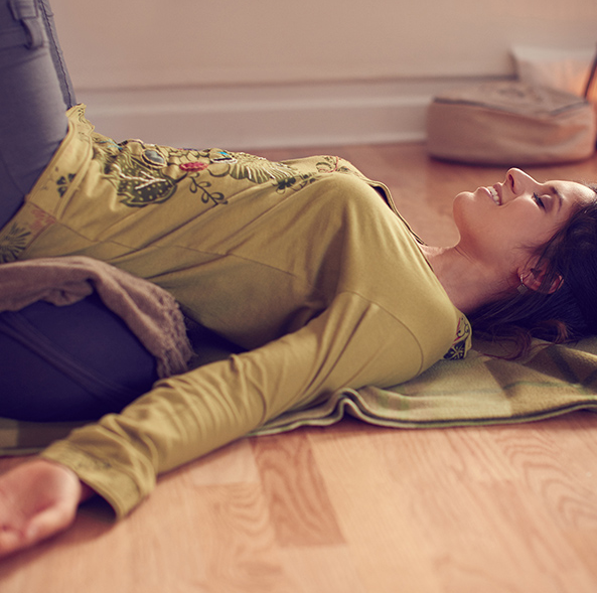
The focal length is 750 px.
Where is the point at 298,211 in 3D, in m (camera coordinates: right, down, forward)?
(0.00, -0.15, 1.31)

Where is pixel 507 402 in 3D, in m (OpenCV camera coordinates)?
(0.37, 0.19, 1.32)

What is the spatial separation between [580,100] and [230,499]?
2.70 meters

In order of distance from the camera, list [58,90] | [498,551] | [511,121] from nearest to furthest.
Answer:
1. [498,551]
2. [58,90]
3. [511,121]

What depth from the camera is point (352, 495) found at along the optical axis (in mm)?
1076

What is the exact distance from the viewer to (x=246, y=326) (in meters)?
1.34

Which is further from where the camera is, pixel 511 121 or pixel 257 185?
pixel 511 121

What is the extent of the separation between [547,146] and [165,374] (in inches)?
92.4

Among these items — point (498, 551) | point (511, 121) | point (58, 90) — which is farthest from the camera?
point (511, 121)

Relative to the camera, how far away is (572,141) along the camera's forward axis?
3092 millimetres

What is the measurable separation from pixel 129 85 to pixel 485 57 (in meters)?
1.67

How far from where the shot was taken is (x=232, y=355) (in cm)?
117

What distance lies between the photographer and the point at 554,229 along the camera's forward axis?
141cm

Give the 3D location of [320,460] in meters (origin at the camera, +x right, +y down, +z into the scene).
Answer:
(0.03, 0.25, 1.15)

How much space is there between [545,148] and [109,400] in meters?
2.43

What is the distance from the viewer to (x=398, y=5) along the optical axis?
3.36m

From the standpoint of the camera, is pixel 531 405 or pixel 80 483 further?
pixel 531 405

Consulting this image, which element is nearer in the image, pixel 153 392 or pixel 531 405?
pixel 153 392

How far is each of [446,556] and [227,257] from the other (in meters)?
0.60

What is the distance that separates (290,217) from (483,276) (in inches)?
16.4

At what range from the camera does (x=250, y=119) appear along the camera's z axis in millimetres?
3366

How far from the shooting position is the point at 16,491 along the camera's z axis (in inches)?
37.4

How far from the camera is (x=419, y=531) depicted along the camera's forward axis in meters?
1.00
